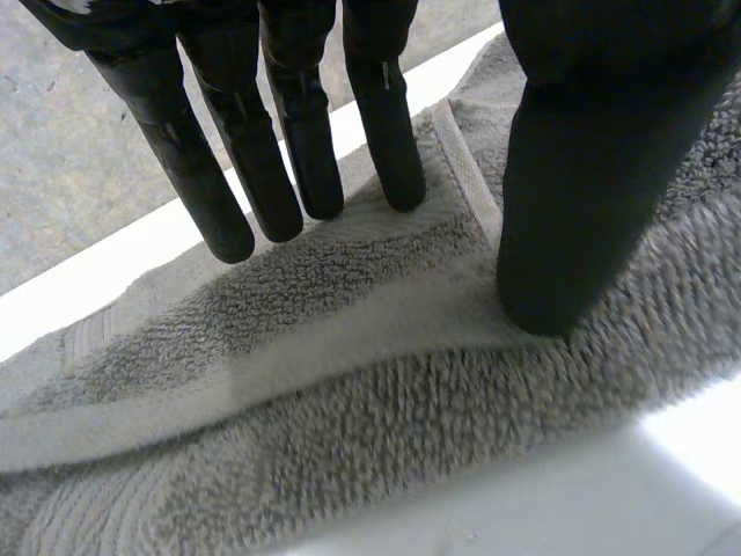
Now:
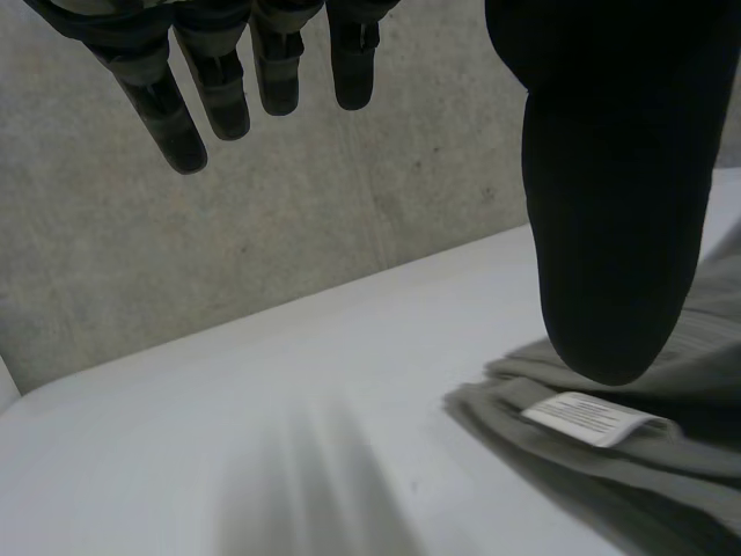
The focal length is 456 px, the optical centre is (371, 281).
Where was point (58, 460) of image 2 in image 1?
out of view
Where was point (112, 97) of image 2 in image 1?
out of view
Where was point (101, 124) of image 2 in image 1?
out of view
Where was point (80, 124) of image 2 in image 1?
out of view
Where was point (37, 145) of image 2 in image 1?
out of view
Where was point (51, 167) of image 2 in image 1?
out of view
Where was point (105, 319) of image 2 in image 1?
out of view
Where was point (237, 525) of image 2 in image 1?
out of view
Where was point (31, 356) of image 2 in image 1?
out of view
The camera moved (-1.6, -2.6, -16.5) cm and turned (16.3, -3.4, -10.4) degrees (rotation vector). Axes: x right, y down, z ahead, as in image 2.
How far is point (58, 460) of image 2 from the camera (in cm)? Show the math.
Same point in image 1: out of view, so can't triangulate
Estimated depth ~ 39.2 cm
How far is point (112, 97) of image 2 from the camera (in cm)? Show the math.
Same point in image 1: out of view, so can't triangulate
Estimated depth ~ 61.4 cm
